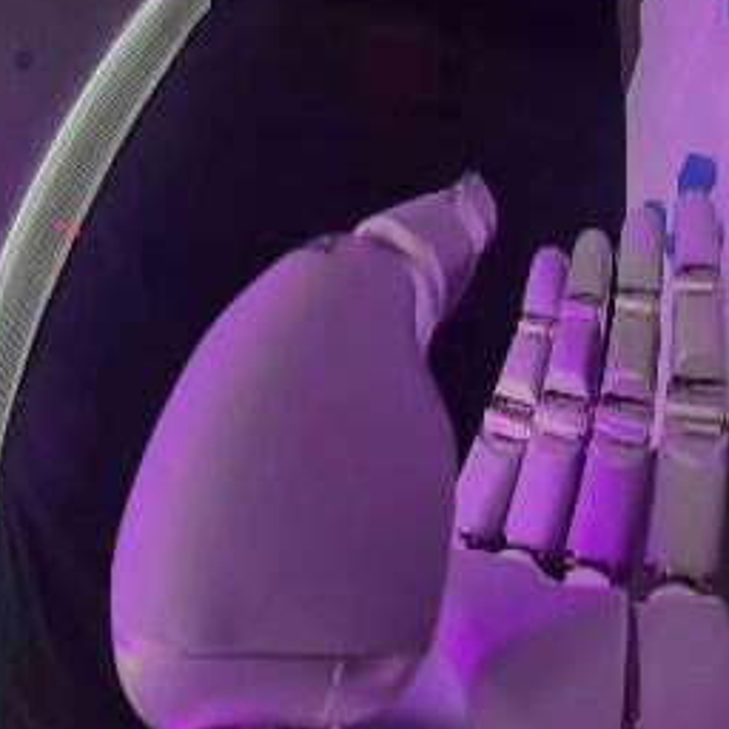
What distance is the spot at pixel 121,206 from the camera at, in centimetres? 127.0 cm
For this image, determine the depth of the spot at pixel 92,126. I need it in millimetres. 1264 mm
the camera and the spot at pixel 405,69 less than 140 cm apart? yep
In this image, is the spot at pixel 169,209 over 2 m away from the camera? nope
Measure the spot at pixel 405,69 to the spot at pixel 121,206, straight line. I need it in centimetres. 111.0 cm
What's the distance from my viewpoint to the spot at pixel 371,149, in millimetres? 973 mm
